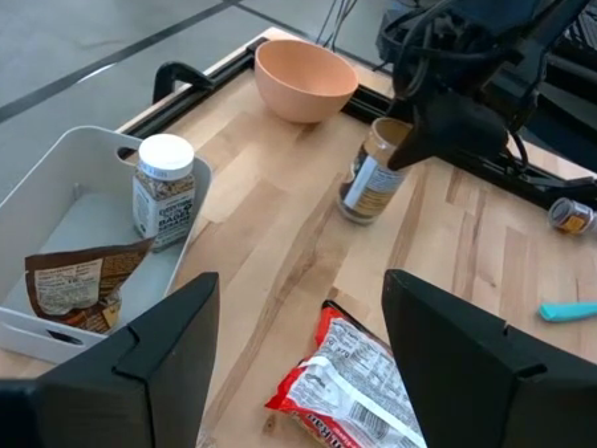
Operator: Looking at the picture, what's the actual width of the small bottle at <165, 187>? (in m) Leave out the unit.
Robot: 0.053
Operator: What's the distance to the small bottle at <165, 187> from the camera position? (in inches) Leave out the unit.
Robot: 14.0
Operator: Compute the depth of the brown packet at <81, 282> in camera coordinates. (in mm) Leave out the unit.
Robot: 283
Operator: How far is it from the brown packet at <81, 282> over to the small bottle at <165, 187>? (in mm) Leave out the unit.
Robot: 107
